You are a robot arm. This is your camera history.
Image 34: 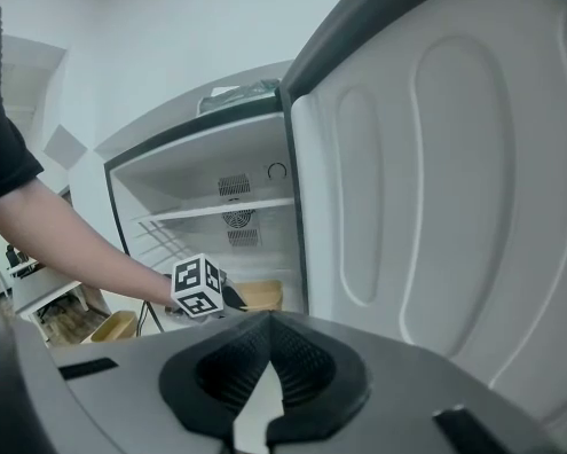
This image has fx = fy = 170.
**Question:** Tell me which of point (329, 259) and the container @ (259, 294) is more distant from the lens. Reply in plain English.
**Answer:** I think the container @ (259, 294).

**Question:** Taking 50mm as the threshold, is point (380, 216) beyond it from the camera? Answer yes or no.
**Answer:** Yes.

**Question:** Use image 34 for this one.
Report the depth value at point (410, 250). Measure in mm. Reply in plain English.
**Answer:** It's about 76mm away.

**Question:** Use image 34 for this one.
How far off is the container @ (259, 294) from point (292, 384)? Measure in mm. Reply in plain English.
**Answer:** ~411mm

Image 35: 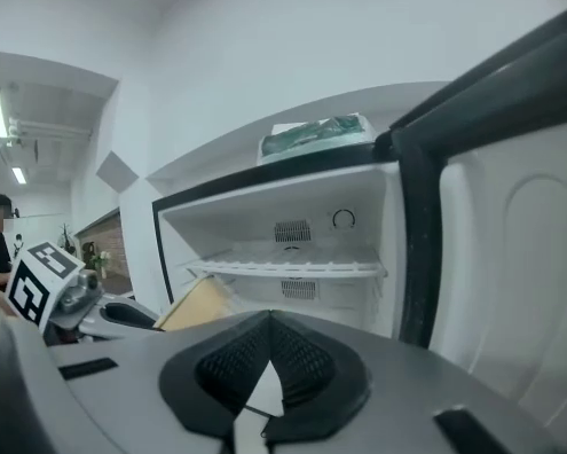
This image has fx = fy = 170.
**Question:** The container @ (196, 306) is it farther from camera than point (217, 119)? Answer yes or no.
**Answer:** No.

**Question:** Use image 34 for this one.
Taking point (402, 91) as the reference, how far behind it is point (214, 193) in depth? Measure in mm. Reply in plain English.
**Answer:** Estimated 398mm.

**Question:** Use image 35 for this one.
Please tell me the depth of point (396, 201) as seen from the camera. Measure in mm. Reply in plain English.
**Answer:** 140mm.

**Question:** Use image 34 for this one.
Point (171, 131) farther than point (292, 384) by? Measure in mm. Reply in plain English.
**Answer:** Approximately 141mm.

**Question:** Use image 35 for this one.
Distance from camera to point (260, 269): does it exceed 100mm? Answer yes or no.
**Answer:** Yes.

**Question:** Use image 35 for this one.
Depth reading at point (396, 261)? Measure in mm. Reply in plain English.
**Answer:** Approximately 147mm.

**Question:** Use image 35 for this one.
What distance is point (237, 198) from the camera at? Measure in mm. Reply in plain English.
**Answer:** Roughly 229mm.

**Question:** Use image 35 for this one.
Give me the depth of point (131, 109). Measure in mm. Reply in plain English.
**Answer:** Close to 645mm.

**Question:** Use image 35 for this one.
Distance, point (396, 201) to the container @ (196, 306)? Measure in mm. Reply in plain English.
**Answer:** Roughly 232mm.

